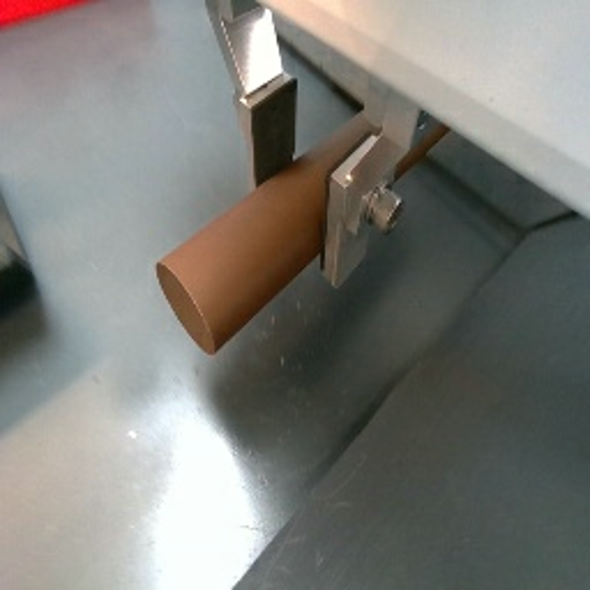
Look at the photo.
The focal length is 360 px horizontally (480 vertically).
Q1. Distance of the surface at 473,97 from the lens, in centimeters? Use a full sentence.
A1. Along the camera's viewing axis, the surface at 473,97 is 6.5 centimeters out.

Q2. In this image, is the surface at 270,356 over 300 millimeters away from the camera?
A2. no

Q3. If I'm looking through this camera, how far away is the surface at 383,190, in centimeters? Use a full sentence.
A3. The depth of the surface at 383,190 is 11.5 centimeters.

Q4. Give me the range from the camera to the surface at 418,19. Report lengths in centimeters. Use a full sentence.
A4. Seen from the camera, the surface at 418,19 lies at a depth of 6.7 centimeters.

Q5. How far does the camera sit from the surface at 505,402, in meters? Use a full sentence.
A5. The surface at 505,402 appears at a camera distance of 0.113 meters.

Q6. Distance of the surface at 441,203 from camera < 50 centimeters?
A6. yes

